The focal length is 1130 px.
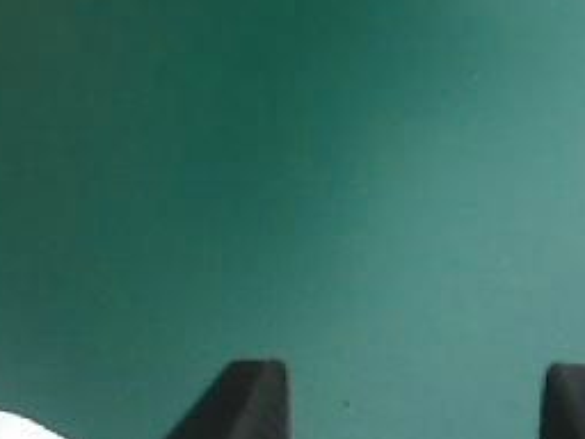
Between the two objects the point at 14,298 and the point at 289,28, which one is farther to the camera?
the point at 289,28

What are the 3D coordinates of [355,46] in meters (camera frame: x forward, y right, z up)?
(0.715, 0.040, 0.110)

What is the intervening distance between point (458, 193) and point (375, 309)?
0.312 ft

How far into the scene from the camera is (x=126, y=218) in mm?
621

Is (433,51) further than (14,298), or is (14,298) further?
(433,51)

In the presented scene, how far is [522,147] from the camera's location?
2.167 feet

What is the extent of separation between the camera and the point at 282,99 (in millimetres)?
681

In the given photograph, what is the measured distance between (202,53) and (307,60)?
0.065 metres

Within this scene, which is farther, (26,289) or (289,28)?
(289,28)

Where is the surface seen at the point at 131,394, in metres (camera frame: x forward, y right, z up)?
(0.552, -0.075, -0.082)

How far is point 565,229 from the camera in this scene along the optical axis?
620 millimetres

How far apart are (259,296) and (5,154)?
0.172 m

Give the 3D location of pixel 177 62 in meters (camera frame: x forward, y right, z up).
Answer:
(0.702, -0.071, 0.097)

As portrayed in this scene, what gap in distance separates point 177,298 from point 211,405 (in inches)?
19.02

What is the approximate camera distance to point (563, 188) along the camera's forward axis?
0.640 metres

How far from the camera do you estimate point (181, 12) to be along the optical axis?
2.401 ft

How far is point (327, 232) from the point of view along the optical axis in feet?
2.023

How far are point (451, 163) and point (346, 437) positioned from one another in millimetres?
188

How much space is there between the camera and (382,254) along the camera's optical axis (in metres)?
0.607

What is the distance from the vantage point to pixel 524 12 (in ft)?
2.430

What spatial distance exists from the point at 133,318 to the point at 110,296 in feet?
0.062
